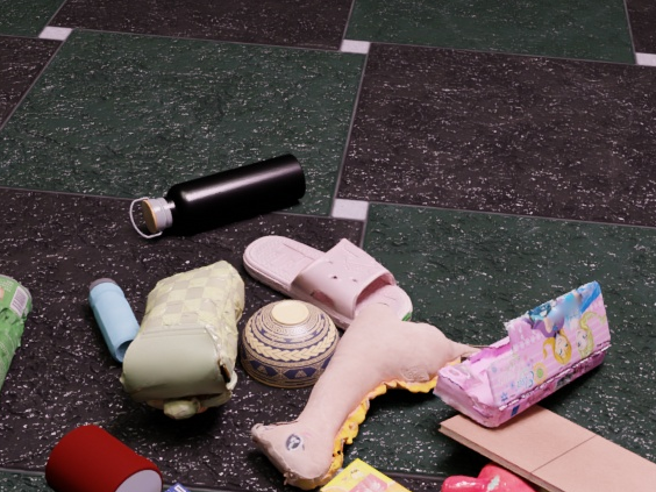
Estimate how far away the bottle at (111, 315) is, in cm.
120.3
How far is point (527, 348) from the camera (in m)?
1.087
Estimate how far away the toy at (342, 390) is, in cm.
111.2
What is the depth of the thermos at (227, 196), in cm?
137.4
